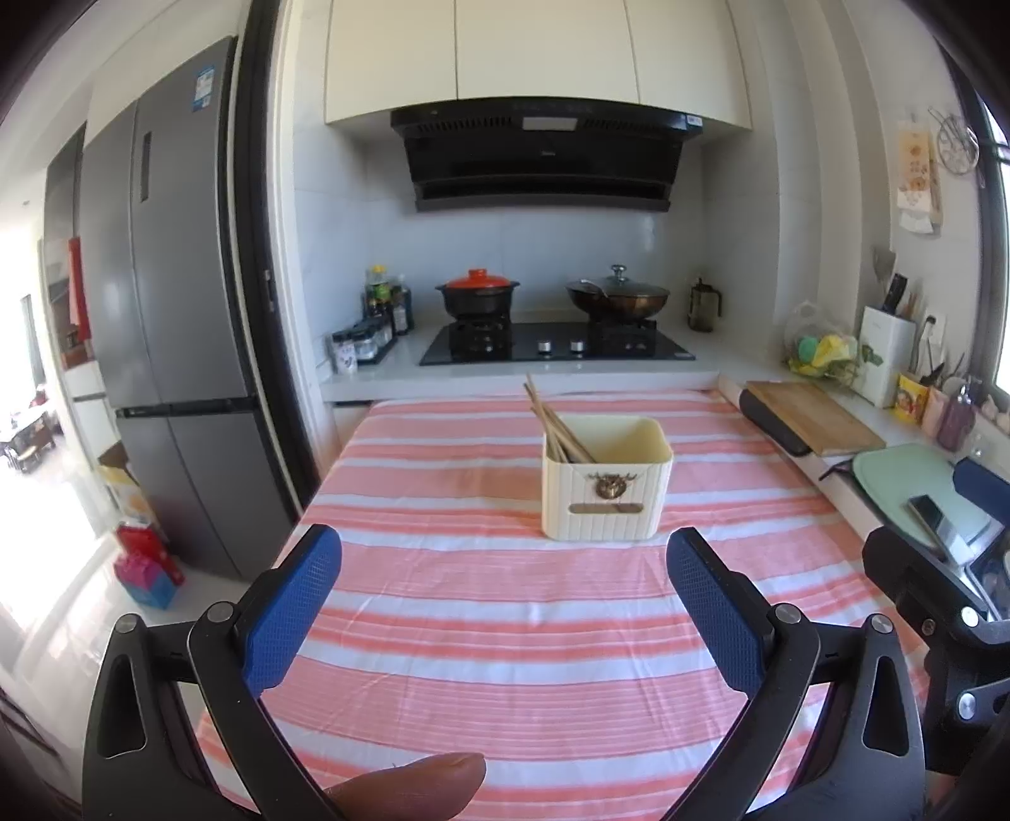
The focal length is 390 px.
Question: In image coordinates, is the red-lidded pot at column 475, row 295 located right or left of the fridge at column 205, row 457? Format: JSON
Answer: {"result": "right"}

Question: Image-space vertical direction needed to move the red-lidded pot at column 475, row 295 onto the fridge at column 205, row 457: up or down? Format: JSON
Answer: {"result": "down"}

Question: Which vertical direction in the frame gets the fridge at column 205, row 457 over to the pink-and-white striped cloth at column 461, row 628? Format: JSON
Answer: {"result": "down"}

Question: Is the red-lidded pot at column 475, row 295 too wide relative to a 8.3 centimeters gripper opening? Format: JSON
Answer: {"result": true}

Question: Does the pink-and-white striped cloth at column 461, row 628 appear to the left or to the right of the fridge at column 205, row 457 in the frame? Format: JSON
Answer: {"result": "right"}

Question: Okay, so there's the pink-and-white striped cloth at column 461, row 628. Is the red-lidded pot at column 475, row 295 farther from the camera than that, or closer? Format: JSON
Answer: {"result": "farther"}

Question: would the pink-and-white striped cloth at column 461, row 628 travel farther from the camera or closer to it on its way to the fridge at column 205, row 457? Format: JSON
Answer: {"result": "farther"}

